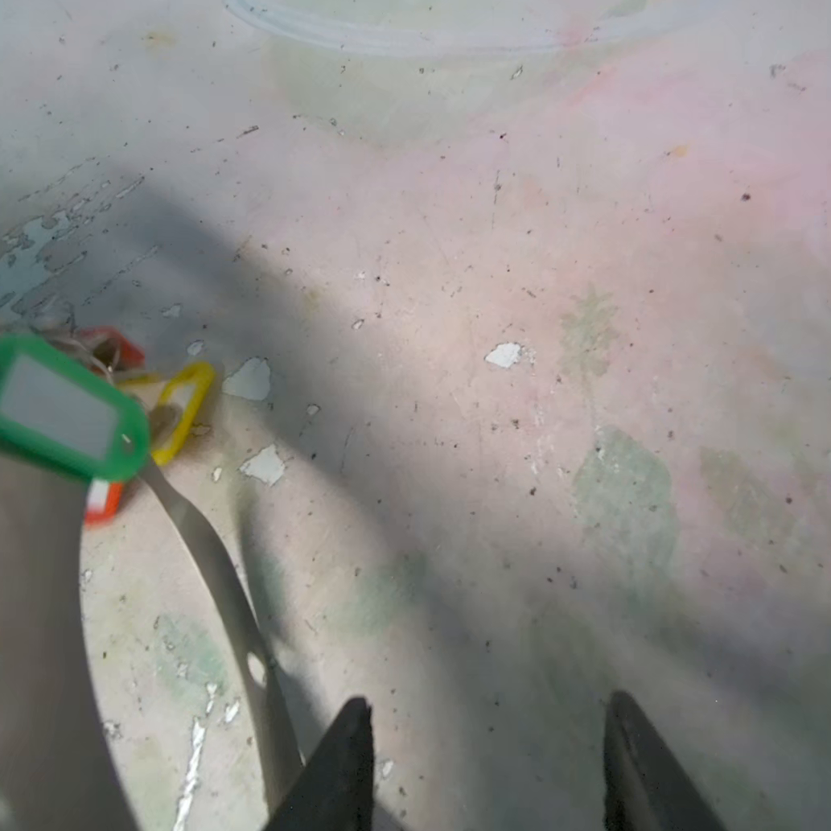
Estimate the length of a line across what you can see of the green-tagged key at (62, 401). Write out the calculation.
Actual size ≈ 2.0 cm
Opposite edges: (24, 452), (88, 368)
Size in the image = √((88 − 24)² + (452 − 368)²) = 106 px
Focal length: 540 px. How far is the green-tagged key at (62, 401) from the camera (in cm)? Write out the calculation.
Distance from the camera = focal length × actual size ÷ size in the image = 540 × 2.0 ÷ 106 = 10.2 cm
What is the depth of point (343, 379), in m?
0.205
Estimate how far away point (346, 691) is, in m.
0.164
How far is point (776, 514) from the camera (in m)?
0.162
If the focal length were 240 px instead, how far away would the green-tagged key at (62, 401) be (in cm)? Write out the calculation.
Distance from the camera = focal length × actual size ÷ size in the image = 240 × 2.0 ÷ 106 = 4.5 cm
